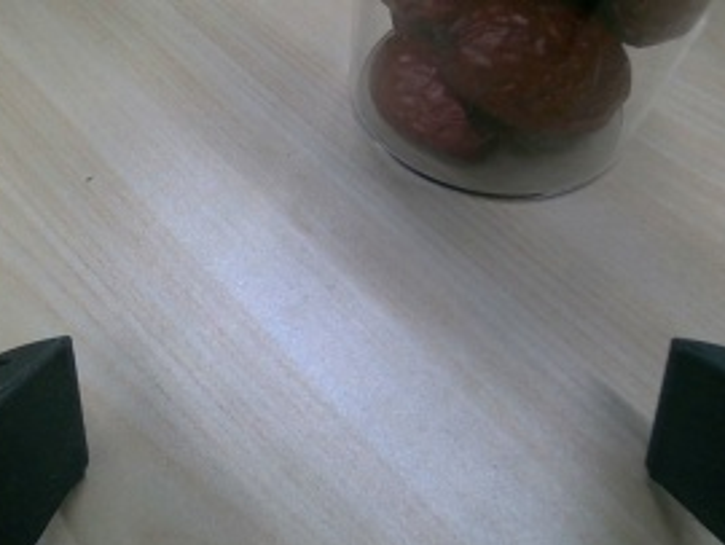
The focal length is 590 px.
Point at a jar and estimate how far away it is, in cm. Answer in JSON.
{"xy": [506, 87], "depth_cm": 10.1}
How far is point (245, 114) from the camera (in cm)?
13.3
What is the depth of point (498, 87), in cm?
10.2
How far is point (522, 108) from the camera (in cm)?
10.4
